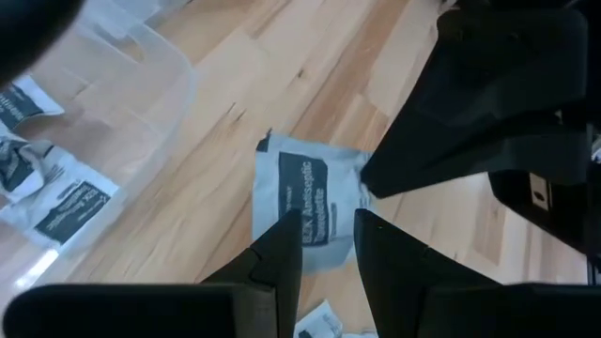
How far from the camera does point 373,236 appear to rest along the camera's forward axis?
0.086 meters

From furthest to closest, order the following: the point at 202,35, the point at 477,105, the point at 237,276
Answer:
the point at 202,35
the point at 477,105
the point at 237,276

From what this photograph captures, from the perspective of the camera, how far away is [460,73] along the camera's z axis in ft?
0.386

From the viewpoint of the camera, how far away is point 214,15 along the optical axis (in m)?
0.279

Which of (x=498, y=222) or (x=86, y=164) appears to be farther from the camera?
(x=498, y=222)

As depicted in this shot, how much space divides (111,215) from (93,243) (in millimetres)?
19

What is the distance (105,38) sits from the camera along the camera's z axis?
0.228m

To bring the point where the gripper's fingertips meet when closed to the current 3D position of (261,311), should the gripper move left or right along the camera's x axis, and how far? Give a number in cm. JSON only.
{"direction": "left", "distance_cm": 1.6}

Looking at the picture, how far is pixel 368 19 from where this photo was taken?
1.212 feet

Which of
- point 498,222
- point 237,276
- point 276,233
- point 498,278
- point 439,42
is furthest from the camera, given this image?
point 498,222

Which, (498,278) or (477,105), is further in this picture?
(498,278)

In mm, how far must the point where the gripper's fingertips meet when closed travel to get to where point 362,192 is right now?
24

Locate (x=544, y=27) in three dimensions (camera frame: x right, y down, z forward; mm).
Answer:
(73, -44, 91)

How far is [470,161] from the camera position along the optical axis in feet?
0.392

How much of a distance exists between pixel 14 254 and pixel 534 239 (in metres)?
0.472

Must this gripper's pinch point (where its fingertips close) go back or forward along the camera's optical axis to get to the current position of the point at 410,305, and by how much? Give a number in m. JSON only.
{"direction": "back", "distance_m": 0.045}

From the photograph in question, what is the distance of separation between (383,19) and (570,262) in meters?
0.377

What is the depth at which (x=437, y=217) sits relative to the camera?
0.993 feet

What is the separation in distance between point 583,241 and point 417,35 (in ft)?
1.093

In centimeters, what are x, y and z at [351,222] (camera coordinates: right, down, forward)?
(1.9, 2.0, 12.0)

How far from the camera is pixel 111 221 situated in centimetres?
18.9

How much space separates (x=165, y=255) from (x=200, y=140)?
0.087 meters

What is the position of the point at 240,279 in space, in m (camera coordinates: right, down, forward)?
(-0.012, 0.021, 0.059)

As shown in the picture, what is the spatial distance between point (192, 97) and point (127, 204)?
96mm

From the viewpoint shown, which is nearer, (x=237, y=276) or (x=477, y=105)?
(x=237, y=276)

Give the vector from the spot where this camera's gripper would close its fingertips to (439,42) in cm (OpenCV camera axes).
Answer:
(5.0, -7.6, 2.2)

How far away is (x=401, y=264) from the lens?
6.9 cm
